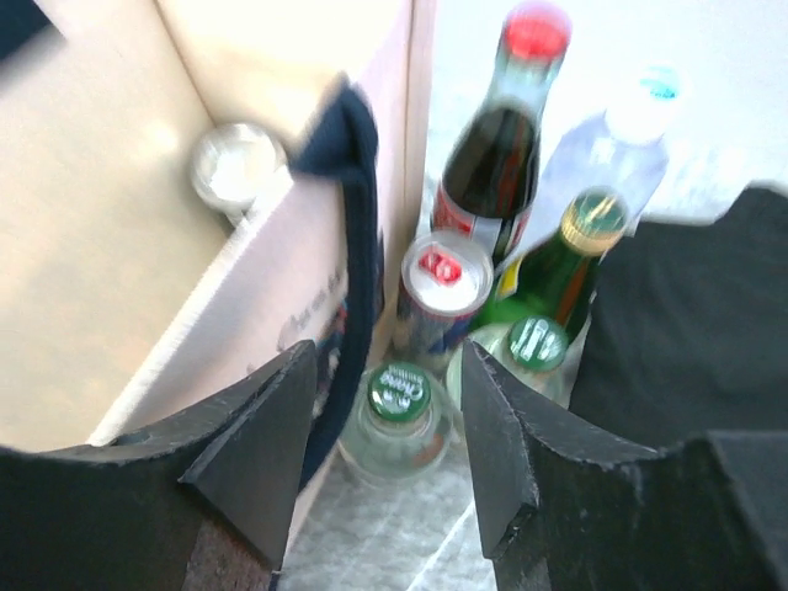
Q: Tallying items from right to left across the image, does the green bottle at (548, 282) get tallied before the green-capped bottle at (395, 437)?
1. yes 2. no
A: 1. yes
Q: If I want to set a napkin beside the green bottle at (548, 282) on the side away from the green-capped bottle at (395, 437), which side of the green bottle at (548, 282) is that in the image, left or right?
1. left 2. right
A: 2. right
